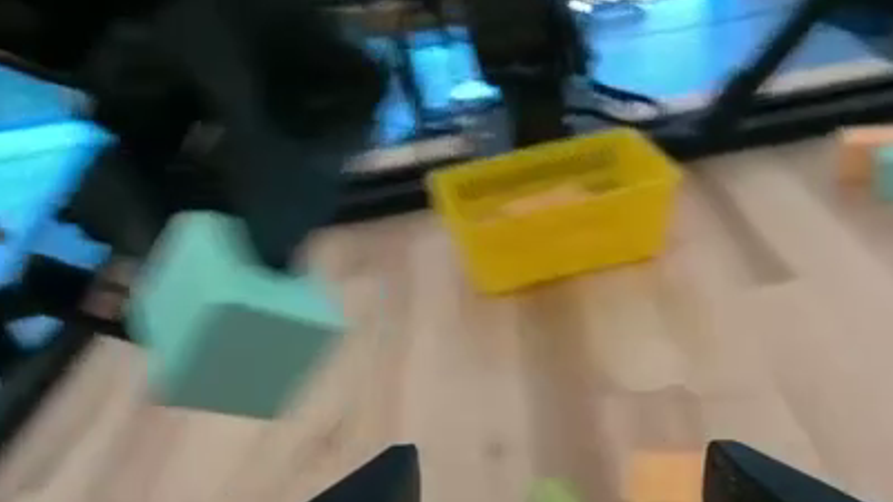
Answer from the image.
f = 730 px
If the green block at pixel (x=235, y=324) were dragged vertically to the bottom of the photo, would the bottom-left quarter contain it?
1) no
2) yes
2) yes

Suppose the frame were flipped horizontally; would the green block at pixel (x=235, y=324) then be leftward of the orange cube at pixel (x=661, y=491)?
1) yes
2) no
2) no

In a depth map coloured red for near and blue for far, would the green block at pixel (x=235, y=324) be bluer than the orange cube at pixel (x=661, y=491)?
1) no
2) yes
1) no

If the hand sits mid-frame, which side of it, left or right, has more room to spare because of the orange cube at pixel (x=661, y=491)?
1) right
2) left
2) left

